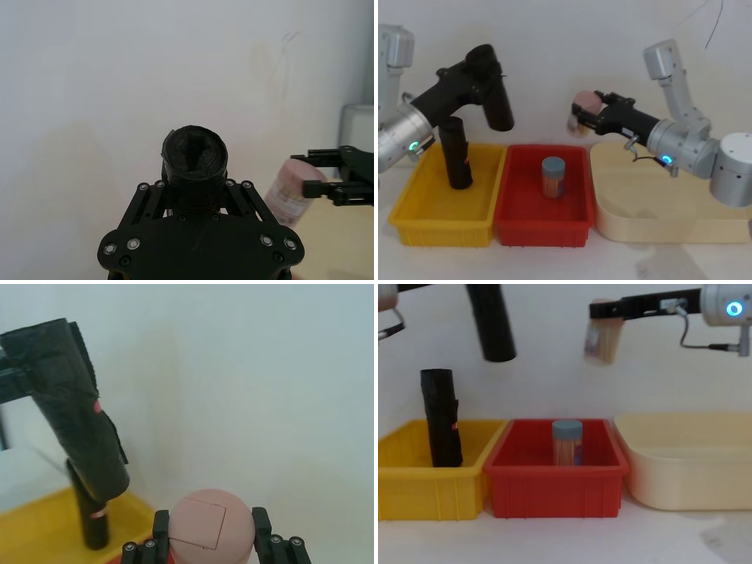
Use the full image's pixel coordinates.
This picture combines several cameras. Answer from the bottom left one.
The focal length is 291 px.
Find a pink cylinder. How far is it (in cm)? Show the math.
Location: (208, 535)
Edge pixels: (168, 536), (254, 531)
Span in pixels = sqrt((254 - 168)**2 + (536 - 531)**2) = 86 px
Real span ~ 4.8 cm
Depth = focal length * real span / span in pixels = 291 * 4.8 / 86 = 16.2 cm
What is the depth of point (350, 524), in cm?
27.0
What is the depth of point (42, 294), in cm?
48.3
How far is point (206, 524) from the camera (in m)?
0.165
